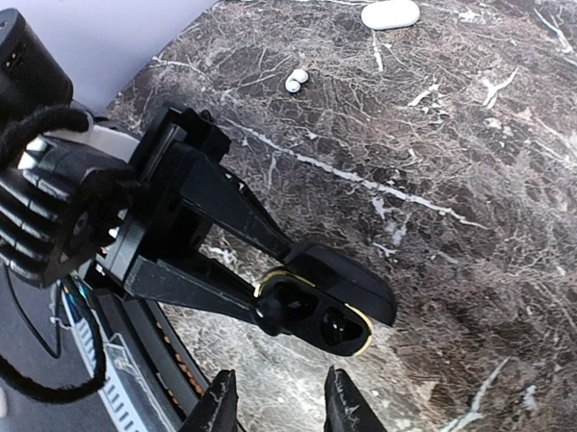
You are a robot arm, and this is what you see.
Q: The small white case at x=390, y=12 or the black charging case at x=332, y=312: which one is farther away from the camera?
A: The small white case.
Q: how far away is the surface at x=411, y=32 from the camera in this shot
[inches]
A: 12.3 inches.
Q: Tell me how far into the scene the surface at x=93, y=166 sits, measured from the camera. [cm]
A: 6.7 centimetres.
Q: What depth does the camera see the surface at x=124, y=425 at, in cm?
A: 25.4 centimetres.
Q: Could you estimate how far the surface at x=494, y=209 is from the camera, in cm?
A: 22.1 centimetres.
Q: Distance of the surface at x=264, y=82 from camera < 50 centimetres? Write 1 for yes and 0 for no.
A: 1
